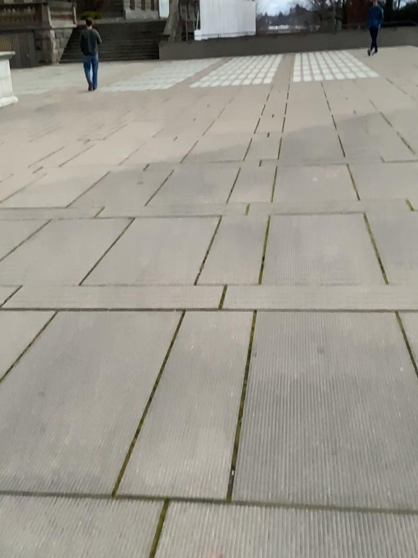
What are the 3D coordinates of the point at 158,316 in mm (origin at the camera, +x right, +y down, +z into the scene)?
(-280, 205, 3947)

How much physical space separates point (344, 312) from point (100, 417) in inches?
60.9

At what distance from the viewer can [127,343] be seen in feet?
11.9

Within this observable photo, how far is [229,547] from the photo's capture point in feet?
7.15

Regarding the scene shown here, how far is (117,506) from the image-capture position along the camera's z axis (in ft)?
7.82

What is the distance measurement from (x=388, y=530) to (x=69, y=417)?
134 centimetres

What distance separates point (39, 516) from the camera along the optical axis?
2.35m

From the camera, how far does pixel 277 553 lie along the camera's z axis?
2149 mm

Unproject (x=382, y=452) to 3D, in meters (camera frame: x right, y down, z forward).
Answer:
(0.63, 0.63, 2.65)

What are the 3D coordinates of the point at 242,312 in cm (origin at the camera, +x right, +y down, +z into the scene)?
(18, 18, 393)

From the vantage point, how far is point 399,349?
3434 mm

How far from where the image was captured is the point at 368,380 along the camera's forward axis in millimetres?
3163

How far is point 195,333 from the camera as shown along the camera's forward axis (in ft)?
12.2

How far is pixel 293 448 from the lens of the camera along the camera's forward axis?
2.68 meters

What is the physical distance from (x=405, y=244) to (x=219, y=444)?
2584 millimetres
